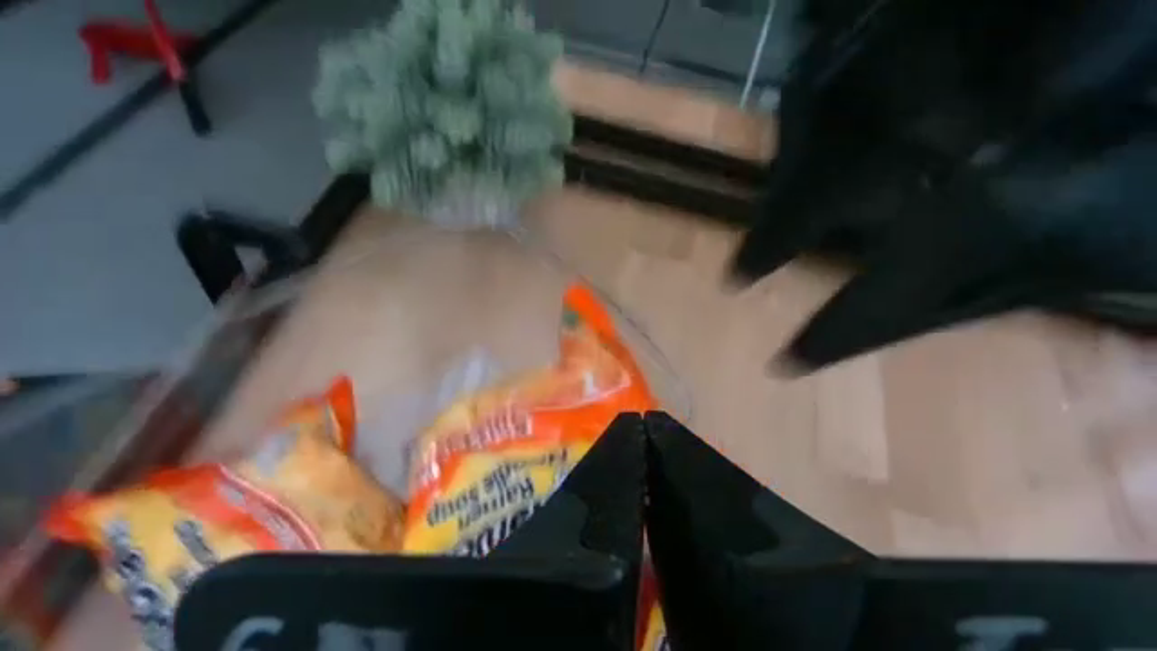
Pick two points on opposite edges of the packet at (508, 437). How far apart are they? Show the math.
True size ≈ 12.4 cm
Edges: (405, 530), (618, 340)
Size in the image = √((618 - 405)² + (530 - 340)²) = 285 px
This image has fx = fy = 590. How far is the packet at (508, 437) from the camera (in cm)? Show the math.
Depth = focal length · true size / size in the image = 590 · 12.4 / 285 = 25.7 cm
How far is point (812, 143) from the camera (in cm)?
19.3
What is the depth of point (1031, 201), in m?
0.119
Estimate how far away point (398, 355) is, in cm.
35.8
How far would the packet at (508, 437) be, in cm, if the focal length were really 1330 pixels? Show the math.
Depth = focal length · true size / size in the image = 1330 · 12.4 / 285 = 57.9 cm
